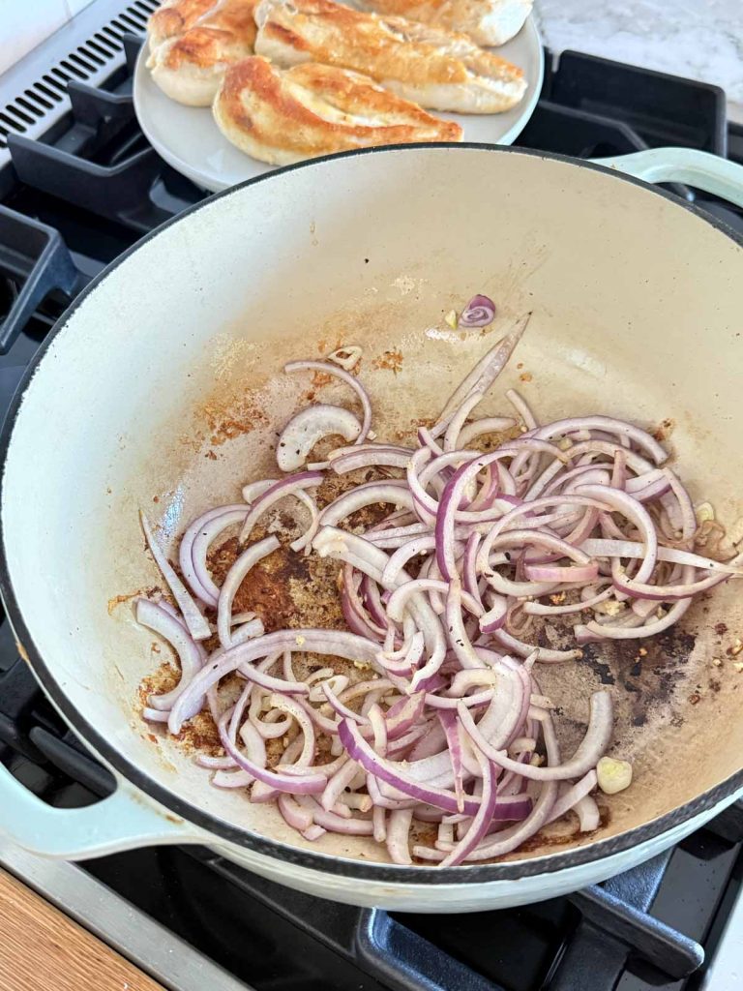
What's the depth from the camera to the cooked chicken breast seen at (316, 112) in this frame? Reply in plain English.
Roughly 701mm from the viewpoint.
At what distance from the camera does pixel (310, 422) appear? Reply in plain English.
It's roughly 680mm from the lens.
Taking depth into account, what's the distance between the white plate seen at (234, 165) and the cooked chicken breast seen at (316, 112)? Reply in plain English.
About 57mm.
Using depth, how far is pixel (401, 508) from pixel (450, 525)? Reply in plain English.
My estimate is 41mm.
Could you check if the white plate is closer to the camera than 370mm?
Nope
